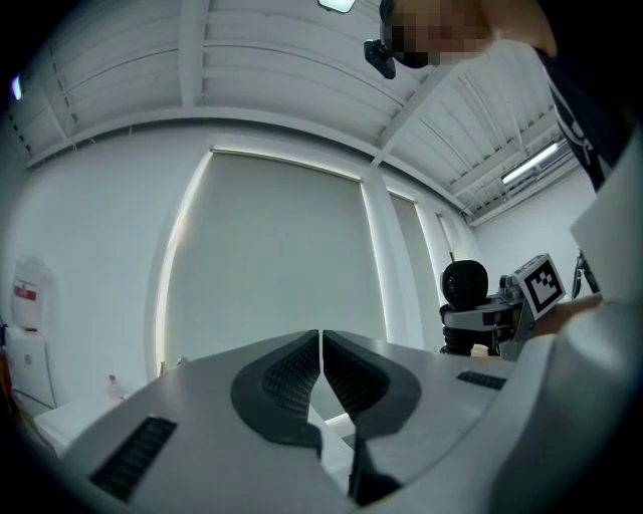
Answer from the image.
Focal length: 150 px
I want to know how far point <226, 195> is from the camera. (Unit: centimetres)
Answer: Measured from the camera, point <226, 195> is 100.2 centimetres away.
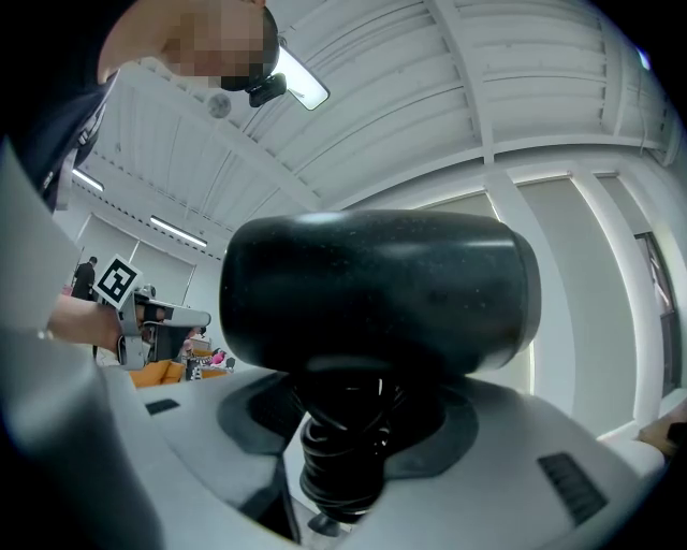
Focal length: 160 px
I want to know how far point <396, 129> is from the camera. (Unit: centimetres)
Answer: Measured from the camera, point <396, 129> is 117.9 centimetres away.
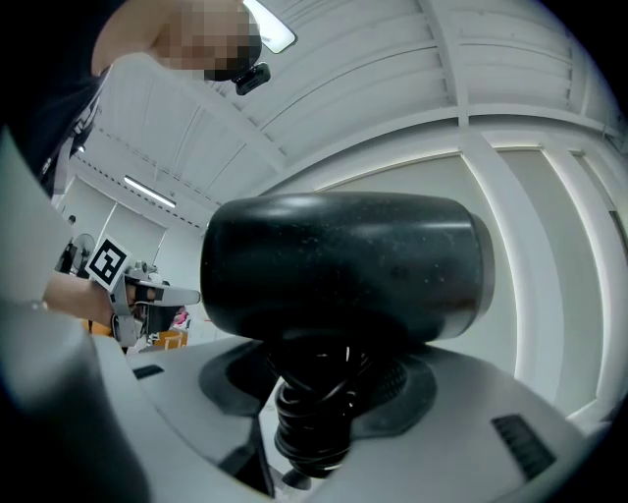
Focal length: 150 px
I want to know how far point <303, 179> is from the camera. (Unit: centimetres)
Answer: Measured from the camera, point <303, 179> is 172.3 centimetres away.
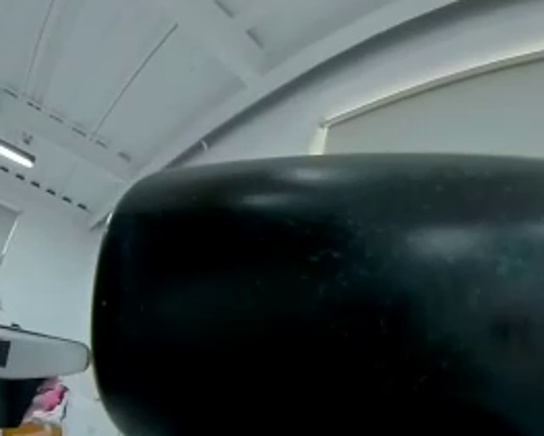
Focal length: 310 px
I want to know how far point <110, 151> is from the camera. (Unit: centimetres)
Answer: Measured from the camera, point <110, 151> is 303.8 centimetres away.
